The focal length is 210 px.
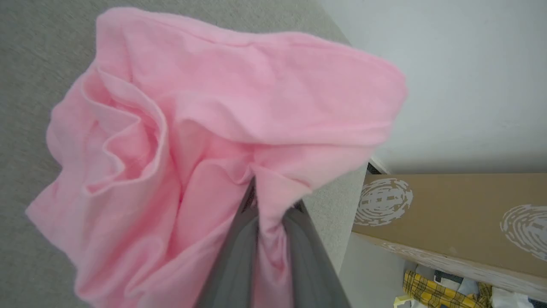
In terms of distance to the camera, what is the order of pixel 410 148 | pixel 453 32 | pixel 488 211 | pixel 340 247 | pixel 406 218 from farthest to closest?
pixel 410 148 > pixel 406 218 > pixel 488 211 > pixel 453 32 > pixel 340 247

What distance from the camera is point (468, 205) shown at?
558 mm

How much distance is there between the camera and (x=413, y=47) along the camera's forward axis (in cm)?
42.2

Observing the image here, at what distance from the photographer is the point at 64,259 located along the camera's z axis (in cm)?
11.9

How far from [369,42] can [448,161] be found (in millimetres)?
532

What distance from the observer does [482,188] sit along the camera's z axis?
545mm

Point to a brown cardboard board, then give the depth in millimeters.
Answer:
[448, 214], 590 millimeters

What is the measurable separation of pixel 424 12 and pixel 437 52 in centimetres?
9.0

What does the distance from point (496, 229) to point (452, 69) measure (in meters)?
0.382

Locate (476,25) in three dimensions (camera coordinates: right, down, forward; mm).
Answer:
(352, -221, 342)

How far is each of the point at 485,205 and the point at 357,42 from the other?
20.74 inches

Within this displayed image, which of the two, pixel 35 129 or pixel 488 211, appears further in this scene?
pixel 488 211

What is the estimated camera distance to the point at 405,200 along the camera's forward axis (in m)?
0.679

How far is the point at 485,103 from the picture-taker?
46.1 centimetres

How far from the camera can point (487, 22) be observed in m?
0.330

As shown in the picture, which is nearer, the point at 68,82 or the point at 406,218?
the point at 68,82

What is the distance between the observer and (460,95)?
0.474 meters

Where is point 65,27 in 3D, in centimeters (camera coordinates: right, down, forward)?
(-12.6, -7.7, 12.1)
